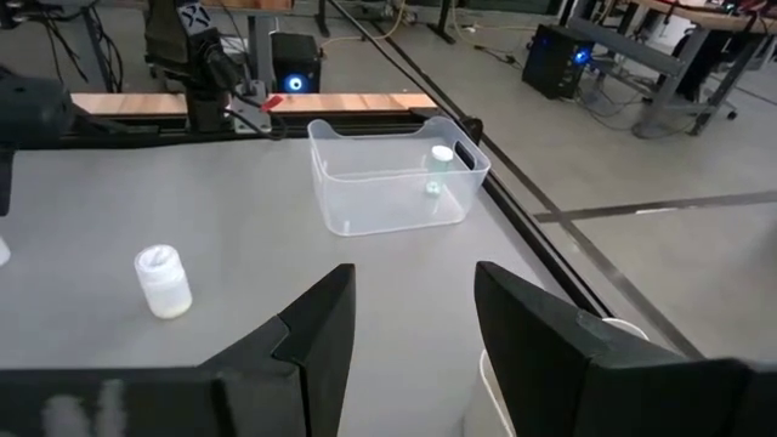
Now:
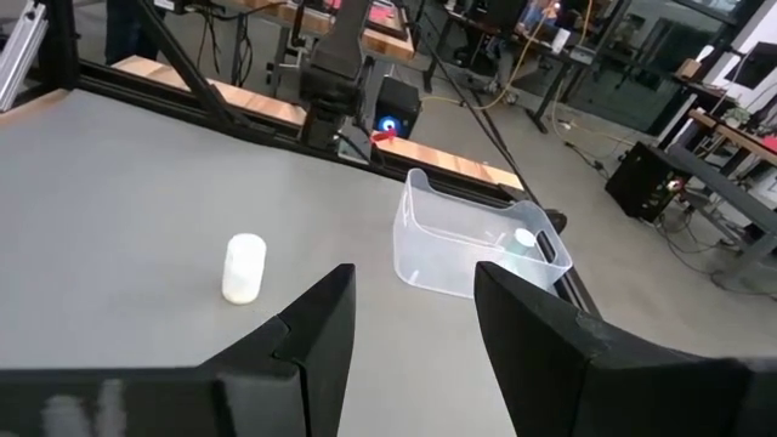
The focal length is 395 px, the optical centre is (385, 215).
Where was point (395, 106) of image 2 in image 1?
[294, 61]
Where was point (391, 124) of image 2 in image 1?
[297, 81]
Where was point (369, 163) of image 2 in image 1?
[271, 129]
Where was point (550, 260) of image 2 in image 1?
[472, 167]
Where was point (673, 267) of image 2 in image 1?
[599, 134]
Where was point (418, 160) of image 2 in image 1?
[323, 111]
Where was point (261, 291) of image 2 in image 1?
[193, 298]
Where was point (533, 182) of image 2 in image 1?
[455, 94]
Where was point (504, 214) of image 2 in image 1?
[419, 136]
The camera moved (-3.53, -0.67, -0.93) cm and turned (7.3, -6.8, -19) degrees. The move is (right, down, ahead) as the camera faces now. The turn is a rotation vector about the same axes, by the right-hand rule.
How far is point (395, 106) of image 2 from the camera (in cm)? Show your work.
In image 1: (294, 61)
Lens distortion: small
With the camera's turn undone = (294, 61) rotated by (-7.3, 6.8, 19) degrees = (388, 105)
Shift in x = 388 − 395 = -7 px, too small to triangulate
Estimated depth ≈ 201.1 cm
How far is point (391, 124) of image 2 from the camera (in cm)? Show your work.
In image 1: (297, 81)
Lens distortion: small
With the camera's turn undone = (297, 81) rotated by (-7.3, 6.8, 19) degrees = (384, 123)
Shift in x = 384 − 391 = -7 px, too small to triangulate
Estimated depth ≈ 206.7 cm
